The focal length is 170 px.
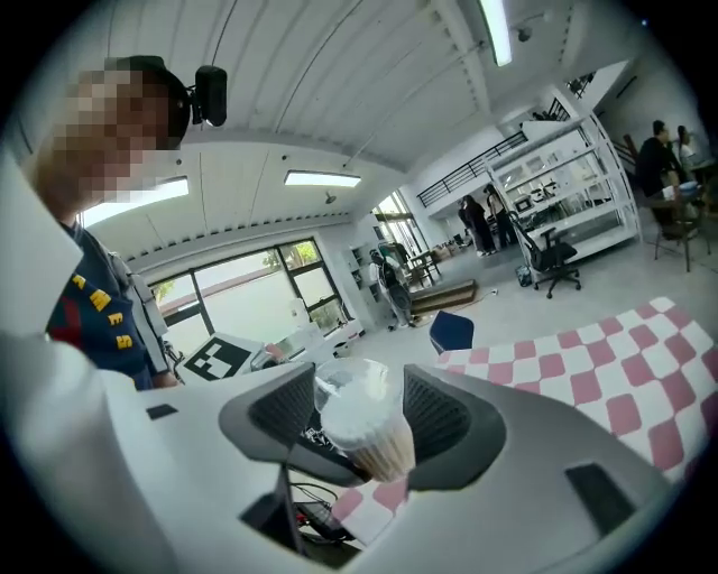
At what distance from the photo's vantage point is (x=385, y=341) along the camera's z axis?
291.2 cm

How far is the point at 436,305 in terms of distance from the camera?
3158 mm

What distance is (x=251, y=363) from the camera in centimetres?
14.3

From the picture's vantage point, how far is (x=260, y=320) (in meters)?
2.904

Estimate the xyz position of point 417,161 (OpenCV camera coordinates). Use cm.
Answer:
(117.7, -243.9, 286.9)

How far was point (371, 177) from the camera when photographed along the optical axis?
3.082m

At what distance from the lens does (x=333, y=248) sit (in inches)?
154.98

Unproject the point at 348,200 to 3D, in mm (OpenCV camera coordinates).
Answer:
(-248, -1911, 3642)

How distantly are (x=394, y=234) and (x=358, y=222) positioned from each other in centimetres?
113.0

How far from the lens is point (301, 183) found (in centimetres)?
181.0

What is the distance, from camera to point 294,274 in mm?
3462

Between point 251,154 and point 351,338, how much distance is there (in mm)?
3496

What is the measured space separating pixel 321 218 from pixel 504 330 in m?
3.954

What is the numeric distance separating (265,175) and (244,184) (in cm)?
30.2

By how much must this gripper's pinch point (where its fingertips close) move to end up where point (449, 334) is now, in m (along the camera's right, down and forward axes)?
(0.495, 0.225, 0.727)

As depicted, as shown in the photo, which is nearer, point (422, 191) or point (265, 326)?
point (265, 326)

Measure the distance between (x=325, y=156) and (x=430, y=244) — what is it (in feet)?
13.080

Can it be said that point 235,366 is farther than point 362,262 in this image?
No

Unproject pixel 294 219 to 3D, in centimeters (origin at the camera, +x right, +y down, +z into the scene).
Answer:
(-136.7, -136.1, 332.7)

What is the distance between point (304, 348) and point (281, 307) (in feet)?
3.361

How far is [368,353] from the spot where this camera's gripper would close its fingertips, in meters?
2.861

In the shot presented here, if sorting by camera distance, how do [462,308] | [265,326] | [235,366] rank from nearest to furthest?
[235,366]
[462,308]
[265,326]

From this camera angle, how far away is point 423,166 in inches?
112.44

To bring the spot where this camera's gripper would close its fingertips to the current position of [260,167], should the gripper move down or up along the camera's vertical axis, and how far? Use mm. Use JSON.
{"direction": "up", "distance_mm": 1465}

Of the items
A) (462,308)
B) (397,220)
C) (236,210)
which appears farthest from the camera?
(397,220)

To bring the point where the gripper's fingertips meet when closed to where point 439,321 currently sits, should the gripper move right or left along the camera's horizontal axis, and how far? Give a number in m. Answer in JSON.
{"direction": "right", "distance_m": 0.443}

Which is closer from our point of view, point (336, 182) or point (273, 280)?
point (336, 182)
